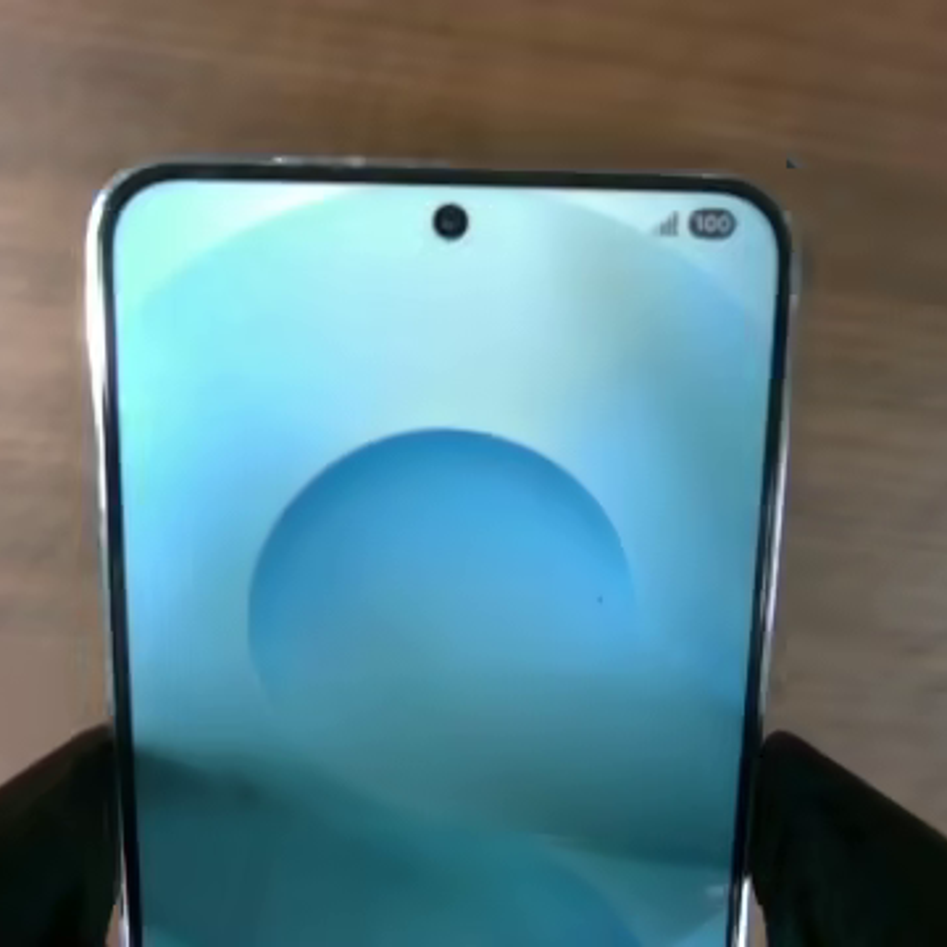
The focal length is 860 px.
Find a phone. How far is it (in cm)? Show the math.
Pixel: (440, 380)
Opposite edges: (106, 553), (774, 553)
Apparent size = 774 - 106 = 668 px
Physical size ≈ 6.5 cm
Depth = focal length · physical size / apparent size = 860 · 6.5 / 668 = 8.4 cm
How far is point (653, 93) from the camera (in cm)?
9.2
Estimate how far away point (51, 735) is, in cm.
9.8
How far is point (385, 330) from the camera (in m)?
0.080
